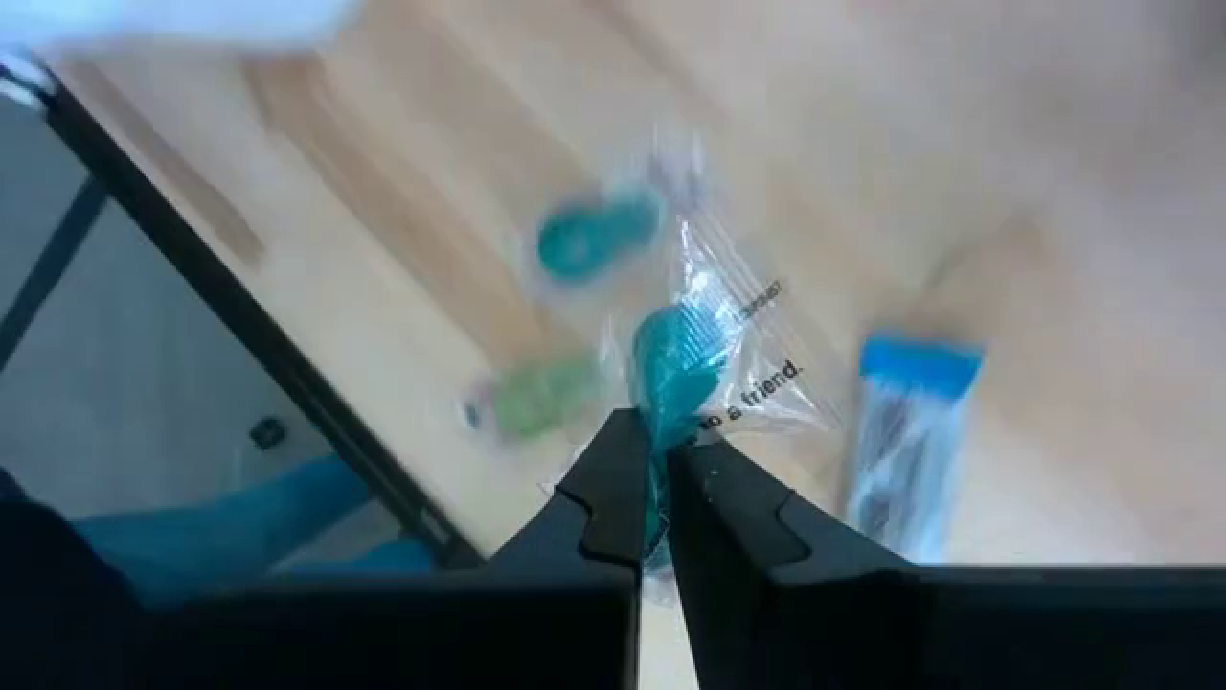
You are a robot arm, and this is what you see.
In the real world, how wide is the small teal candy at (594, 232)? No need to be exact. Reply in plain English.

The estimated width of the small teal candy at (594, 232) is 23 mm.

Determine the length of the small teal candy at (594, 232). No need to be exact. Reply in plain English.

Measured end to end, the small teal candy at (594, 232) is approximately 44 mm.

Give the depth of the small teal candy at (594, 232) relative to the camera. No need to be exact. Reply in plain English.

From the viewpoint of this photo, the small teal candy at (594, 232) is 212 mm away.

